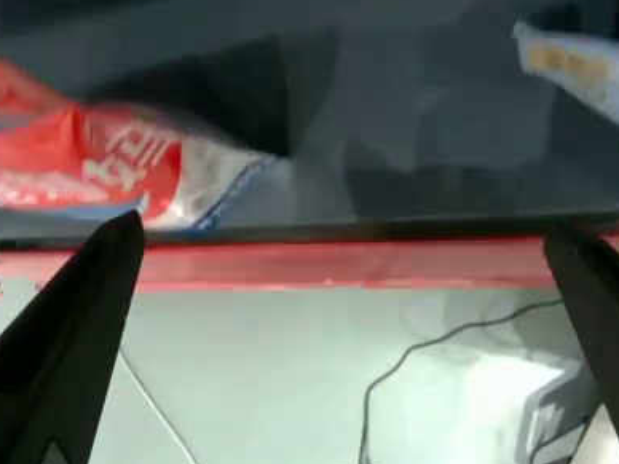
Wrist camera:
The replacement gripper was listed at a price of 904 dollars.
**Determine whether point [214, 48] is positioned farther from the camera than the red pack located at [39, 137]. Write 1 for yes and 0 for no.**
1

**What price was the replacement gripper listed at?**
904 dollars

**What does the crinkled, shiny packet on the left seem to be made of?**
It seems to be made of thin, glossy plastic film.

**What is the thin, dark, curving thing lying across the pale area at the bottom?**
A cable

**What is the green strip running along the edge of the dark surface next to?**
The strip is red, not green; it borders a pale floor.

